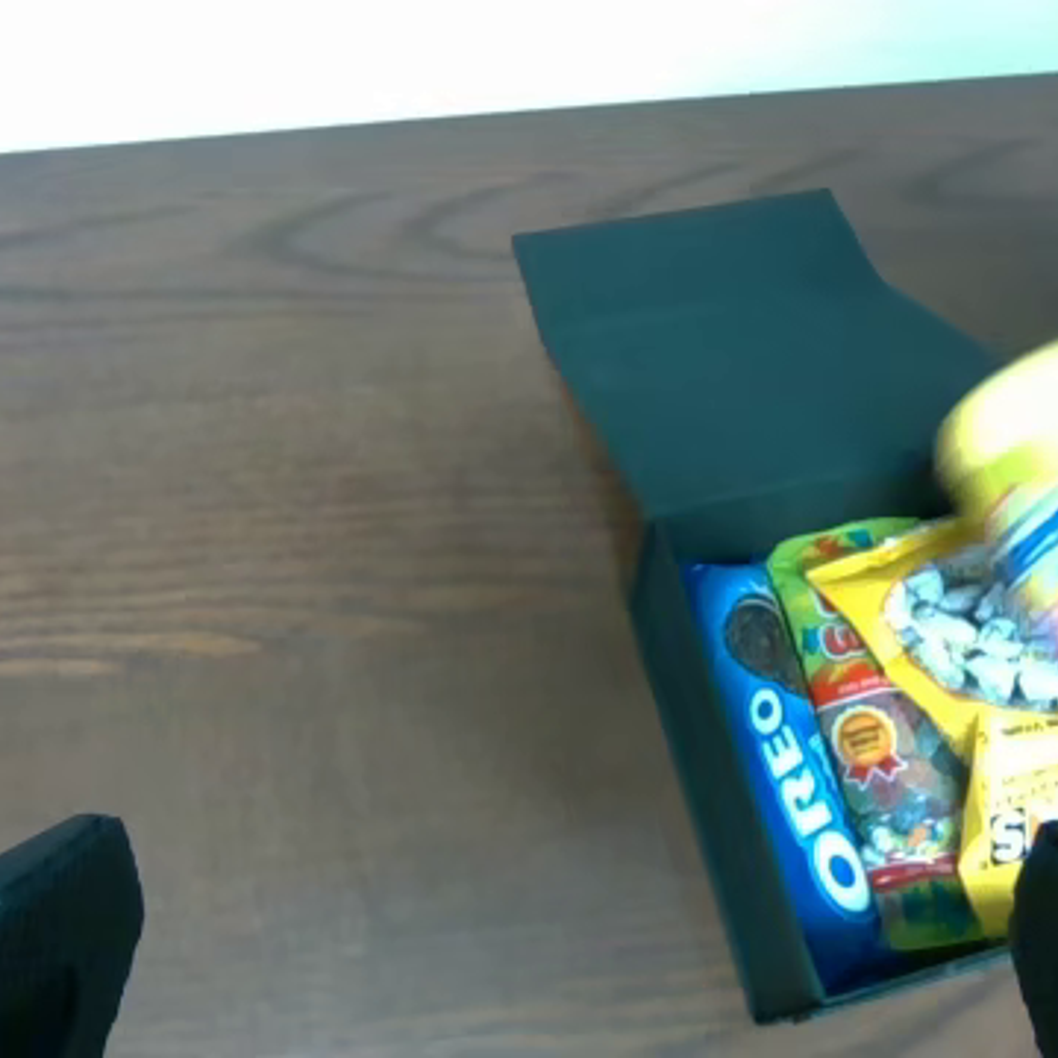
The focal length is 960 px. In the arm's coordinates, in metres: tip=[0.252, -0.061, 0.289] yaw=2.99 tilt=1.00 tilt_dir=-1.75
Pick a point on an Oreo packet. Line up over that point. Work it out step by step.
Oreo packet: at (733, 603)
Going straight down, the gripper lands at: (520, 1036)
Gap right in the picture ≈ 0.081 m
Gap up in the picture ≈ 0.156 m
Picture right, in the arm's axes = (cos(yaw), sin(yaw)) = (cos(2.99), sin(2.99)) = (-0.989, 0.151)
Picture up, in the arm's axes = (-sin(yaw), cos(yaw)) = (-0.151, -0.989)
Move = gap right × picture right + gap up × picture up = 0.081 × (-0.989, 0.151) + 0.156 × (-0.151, -0.989) = (-0.104, -0.142) m
New position = tip + move = (0.252, -0.061) + (-0.104, -0.142) = (0.148, -0.203) m
Distance to move = √((-0.104)² + (-0.142)²) = 0.176 m
Lined up already (within 0.02 m)? 0.176 ≥ 0.02, so no
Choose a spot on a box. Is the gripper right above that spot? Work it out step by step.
Box: at (768, 380)
Going straight down, the gripper lands at: (520, 1036)
Gap right in the picture ≈ 0.108 m
Gap up in the picture ≈ 0.278 m
Picture right, in the arm's axes = (cos(yaw), sin(yaw)) = (cos(2.99), sin(2.99)) = (-0.989, 0.151)
Picture up, in the arm's axes = (-sin(yaw), cos(yaw)) = (-0.151, -0.989)
Move = gap right × picture right + gap up × picture up = 0.108 × (-0.989, 0.151) + 0.278 × (-0.151, -0.989) = (-0.149, -0.259) m
New position = tip + move = (0.252, -0.061) + (-0.149, -0.259) = (0.103, -0.320) m
Distance to move = √((-0.149)² + (-0.259)²) = 0.299 m
Lined up (within 0.02 m)? 0.299 ≥ 0.02, so no
